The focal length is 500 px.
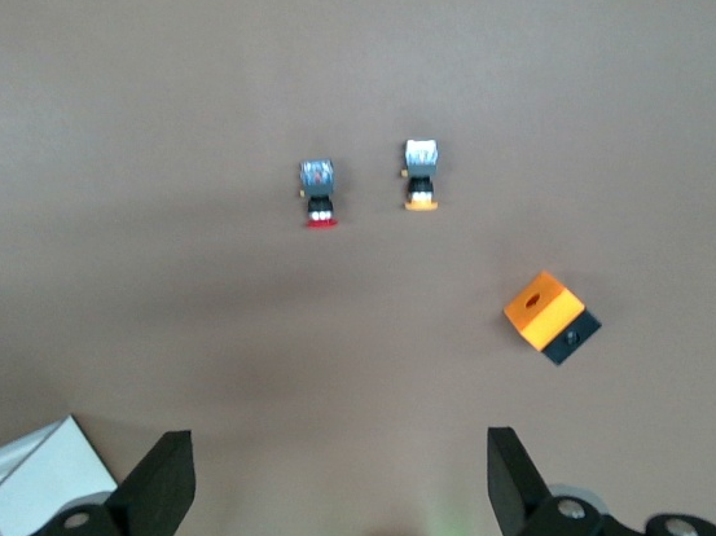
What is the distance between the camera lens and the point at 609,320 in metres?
0.636

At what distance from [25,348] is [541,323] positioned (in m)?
0.644

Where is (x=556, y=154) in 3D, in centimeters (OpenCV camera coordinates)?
(23.3, -13.3, 57.7)

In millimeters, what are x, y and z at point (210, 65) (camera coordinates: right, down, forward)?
(-165, -227, 557)

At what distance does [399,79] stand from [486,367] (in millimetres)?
377

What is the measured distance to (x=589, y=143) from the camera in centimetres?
57.2

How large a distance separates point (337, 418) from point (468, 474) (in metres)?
0.204

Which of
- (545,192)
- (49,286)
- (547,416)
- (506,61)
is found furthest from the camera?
(547,416)

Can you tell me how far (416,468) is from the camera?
70.3cm

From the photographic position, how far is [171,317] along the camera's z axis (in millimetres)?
642

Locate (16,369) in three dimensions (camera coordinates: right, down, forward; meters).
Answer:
(-0.445, 0.132, 0.664)

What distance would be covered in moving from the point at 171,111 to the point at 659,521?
0.593 m

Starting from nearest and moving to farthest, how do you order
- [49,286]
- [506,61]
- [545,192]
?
[506,61]
[545,192]
[49,286]

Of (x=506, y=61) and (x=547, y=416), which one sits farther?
(x=547, y=416)

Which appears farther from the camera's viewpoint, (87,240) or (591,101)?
(87,240)

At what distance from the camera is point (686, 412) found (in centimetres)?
67.2

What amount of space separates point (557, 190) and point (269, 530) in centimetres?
61.5

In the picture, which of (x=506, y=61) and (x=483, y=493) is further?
(x=483, y=493)

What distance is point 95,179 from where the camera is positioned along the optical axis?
59.5 cm

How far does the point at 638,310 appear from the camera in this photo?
0.631 metres

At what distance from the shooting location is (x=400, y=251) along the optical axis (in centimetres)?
61.4

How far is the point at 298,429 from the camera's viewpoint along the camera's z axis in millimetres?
686

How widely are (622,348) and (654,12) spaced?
0.406 meters
